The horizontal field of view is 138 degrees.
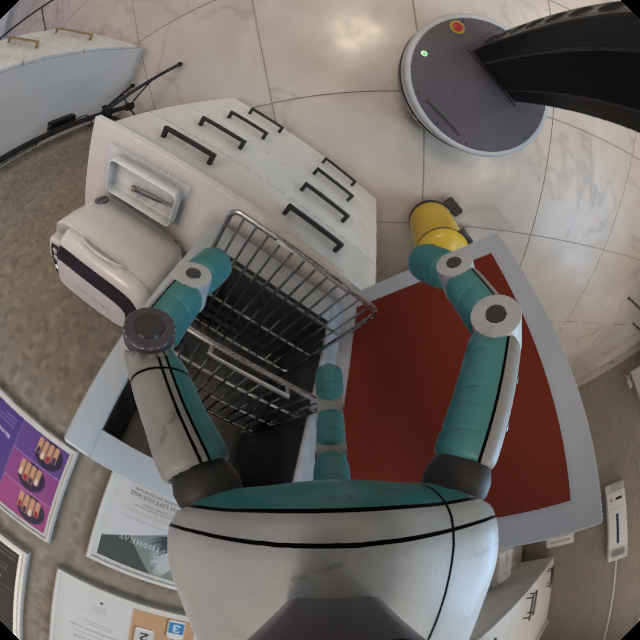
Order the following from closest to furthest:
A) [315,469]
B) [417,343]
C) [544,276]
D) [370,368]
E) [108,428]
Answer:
[315,469] < [108,428] < [417,343] < [370,368] < [544,276]

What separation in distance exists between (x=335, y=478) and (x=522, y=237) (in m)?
1.44

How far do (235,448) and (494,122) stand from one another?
3.872 ft

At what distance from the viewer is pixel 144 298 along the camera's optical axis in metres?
0.40

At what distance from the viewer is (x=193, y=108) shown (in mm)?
543

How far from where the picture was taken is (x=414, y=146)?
2.833ft

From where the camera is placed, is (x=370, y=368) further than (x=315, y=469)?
Yes

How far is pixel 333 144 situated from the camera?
92.5 centimetres

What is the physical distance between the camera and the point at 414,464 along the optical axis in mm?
231

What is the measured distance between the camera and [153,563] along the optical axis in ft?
1.01

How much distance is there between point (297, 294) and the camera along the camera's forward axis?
0.48 metres

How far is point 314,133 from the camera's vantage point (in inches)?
35.43

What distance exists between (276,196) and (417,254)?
537mm

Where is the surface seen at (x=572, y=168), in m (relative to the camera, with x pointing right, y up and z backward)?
(1.159, 0.695, -0.668)

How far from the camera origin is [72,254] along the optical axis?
0.33 meters

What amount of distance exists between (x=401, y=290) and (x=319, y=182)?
0.51 metres

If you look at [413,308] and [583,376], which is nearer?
[413,308]

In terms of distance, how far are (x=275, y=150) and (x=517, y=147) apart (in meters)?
0.80

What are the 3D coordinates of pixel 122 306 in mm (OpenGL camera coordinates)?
(-361, 25, -390)

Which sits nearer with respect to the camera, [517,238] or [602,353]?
[517,238]

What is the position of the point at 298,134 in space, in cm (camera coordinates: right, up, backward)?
(-8.9, 77.0, -91.1)

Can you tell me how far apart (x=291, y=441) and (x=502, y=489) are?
0.29m

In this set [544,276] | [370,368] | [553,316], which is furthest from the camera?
[553,316]
